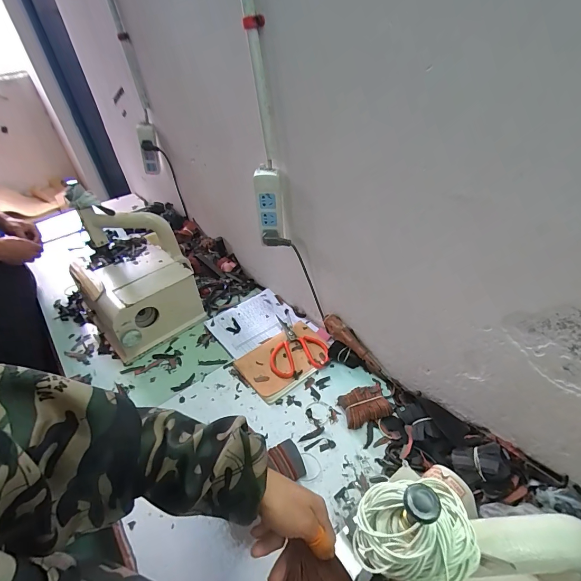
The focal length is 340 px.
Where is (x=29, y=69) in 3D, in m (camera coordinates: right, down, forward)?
(-1.551, -1.315, 2.026)

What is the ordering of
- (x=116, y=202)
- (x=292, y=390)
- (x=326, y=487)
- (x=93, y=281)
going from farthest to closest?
(x=116, y=202) > (x=93, y=281) > (x=292, y=390) > (x=326, y=487)

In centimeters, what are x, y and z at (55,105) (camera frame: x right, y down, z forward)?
(-154.5, -121.6, 223.6)

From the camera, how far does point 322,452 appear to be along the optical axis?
61.8 centimetres

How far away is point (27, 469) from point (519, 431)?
2.012 ft

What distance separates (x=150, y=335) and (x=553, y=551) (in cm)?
80.6

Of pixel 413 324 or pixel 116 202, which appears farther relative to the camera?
pixel 116 202

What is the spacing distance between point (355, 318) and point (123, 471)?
52.0 centimetres

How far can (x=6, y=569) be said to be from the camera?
0.23 meters

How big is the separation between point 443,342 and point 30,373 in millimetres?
547

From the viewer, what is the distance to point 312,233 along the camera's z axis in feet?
2.42

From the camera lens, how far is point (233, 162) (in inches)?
40.22

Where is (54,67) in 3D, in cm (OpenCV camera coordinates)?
(-134.9, -127.3, 194.8)

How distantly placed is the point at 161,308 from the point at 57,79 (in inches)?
81.23

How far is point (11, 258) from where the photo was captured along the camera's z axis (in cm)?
91.2

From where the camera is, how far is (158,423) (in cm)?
35.5

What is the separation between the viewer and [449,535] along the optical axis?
0.23m

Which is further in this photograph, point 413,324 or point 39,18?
point 39,18

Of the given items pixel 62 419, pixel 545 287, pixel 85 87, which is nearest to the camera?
pixel 62 419

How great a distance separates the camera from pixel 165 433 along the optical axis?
0.35 m

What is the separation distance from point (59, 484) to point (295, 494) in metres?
0.23

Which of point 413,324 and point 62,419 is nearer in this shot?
point 62,419

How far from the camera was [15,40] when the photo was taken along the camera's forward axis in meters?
1.92
